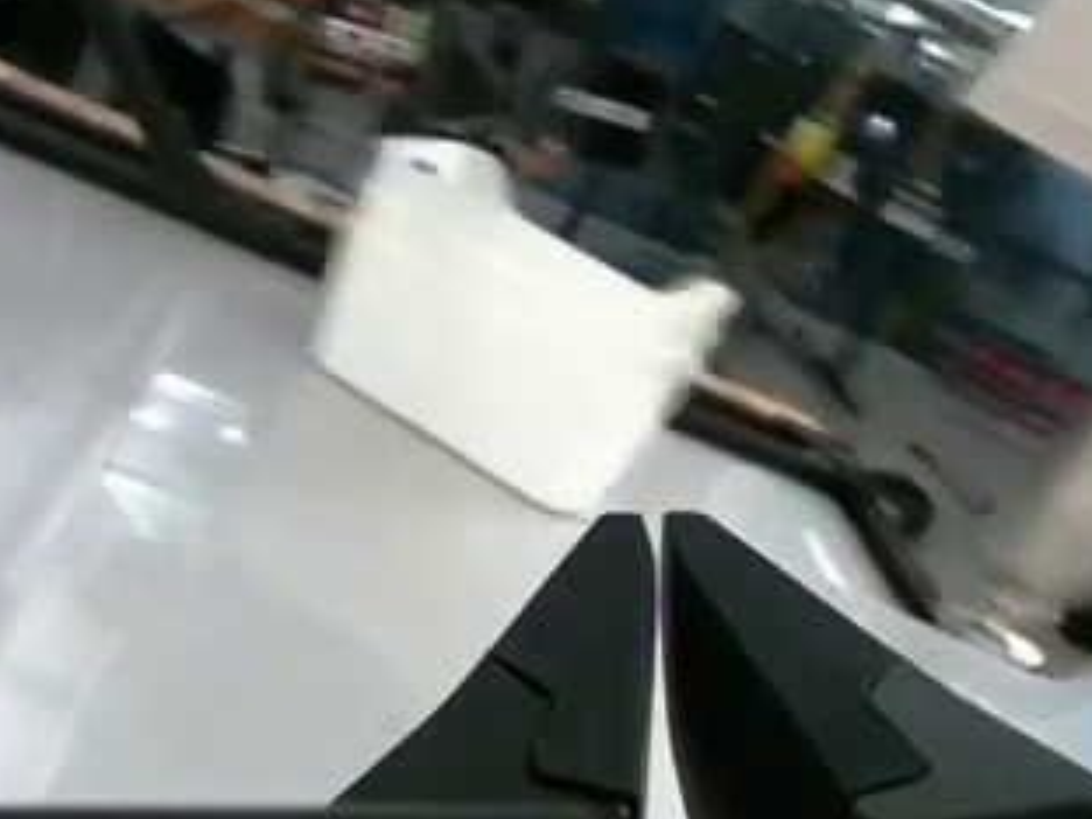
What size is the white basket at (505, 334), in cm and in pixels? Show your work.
Real size ≈ 19.8 cm
Opposite edges: (339, 231), (669, 416)
Apparent size = sqrt((669 - 339)^2 + (416 - 231)^2) = 378 px
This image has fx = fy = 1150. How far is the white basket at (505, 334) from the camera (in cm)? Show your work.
Distance from the camera = focal length * real size / apparent size = 1150 * 19.8 / 378 = 60.2 cm
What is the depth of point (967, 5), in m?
4.591
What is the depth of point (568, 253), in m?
0.580
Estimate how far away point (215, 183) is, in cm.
74.3
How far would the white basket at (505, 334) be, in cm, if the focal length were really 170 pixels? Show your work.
Distance from the camera = focal length * real size / apparent size = 170 * 19.8 / 378 = 8.9 cm
